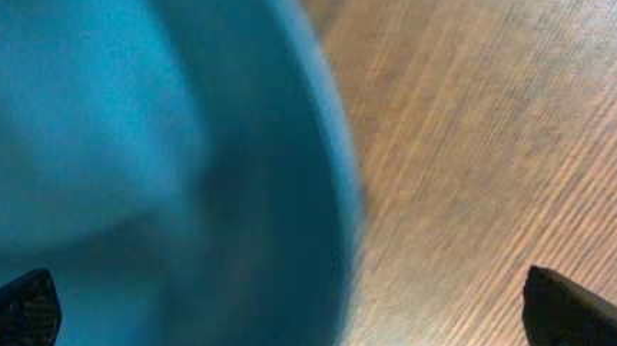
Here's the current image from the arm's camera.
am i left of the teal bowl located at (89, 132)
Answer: no
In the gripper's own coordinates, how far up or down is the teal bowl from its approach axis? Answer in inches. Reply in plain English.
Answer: Looking through the wrist camera, the vertical separation between the gripper's forward line and the teal bowl is 0.5in up.
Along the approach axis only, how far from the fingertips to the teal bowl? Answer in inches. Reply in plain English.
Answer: The approach-axis offset between the TCP and the teal bowl is 1.9in.
